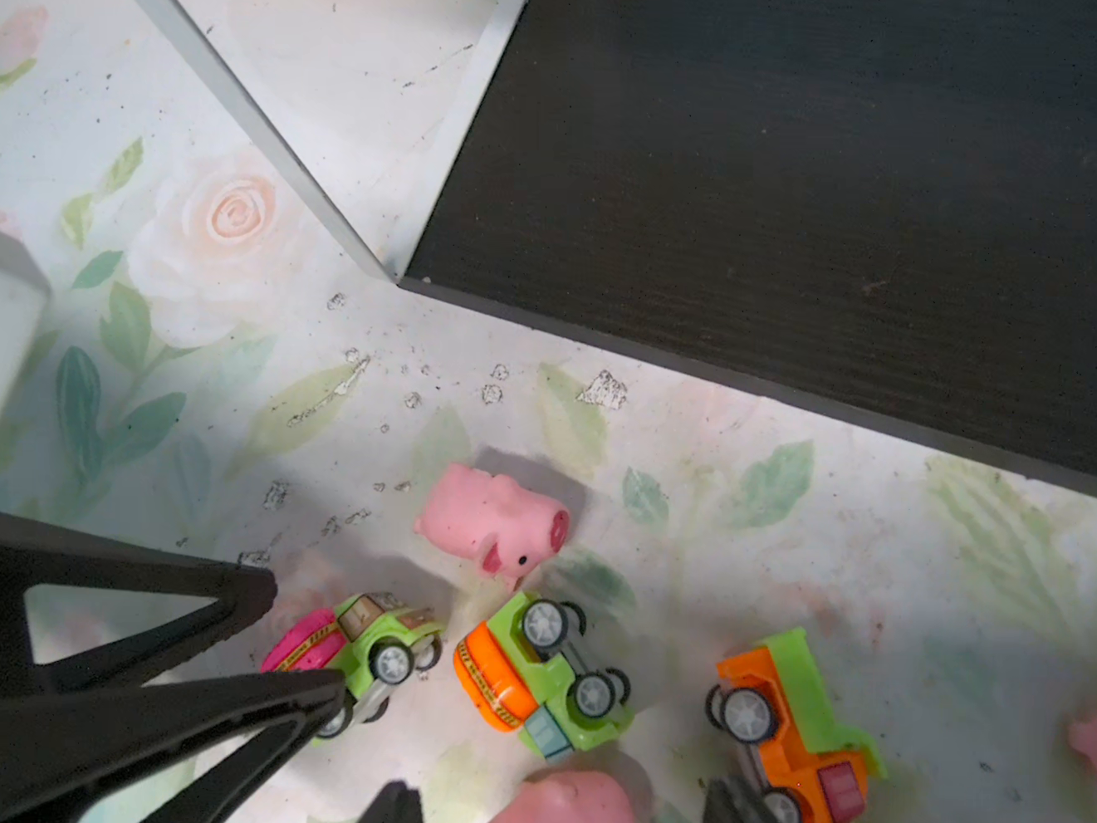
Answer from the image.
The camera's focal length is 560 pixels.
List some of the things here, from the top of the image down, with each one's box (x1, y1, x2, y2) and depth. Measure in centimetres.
- pink toy pig: [414, 463, 571, 590]; 17.4 cm
- green toy truck: [455, 592, 633, 762]; 15.8 cm

